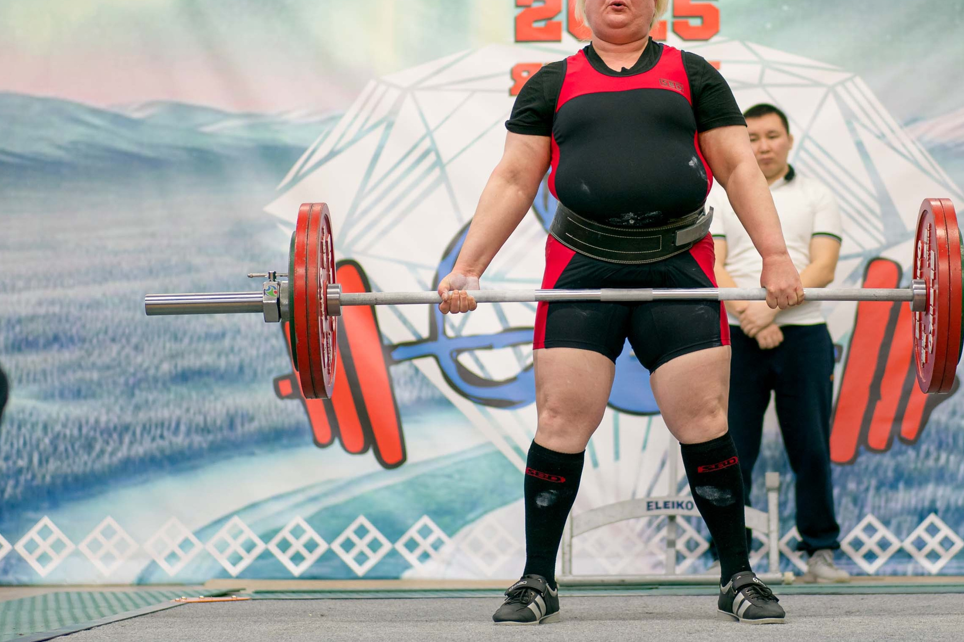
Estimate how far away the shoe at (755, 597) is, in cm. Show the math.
Edge pixels: (717, 608), (783, 608)
True size parallel to the image plane: about 14.8 cm
Size in the image = 783 - 717 = 66 px
Focal length: about 1990 px
Depth = focal length * true size / size in the image = 1990 * 14.8 / 66 = 446.2 cm
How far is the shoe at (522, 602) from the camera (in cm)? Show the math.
Edge pixels: (492, 616), (560, 616)
True size parallel to the image plane: about 15.3 cm
Size in the image = 560 - 492 = 68 px
Depth = focal length * true size / size in the image = 1990 * 15.3 / 68 = 447.8 cm
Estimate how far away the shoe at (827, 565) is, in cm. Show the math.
Edge pixels: (803, 575), (850, 575)
True size parallel to the image plane: about 15.9 cm
Size in the image = 850 - 803 = 47 px
Depth = focal length * true size / size in the image = 1990 * 15.9 / 47 = 673.2 cm
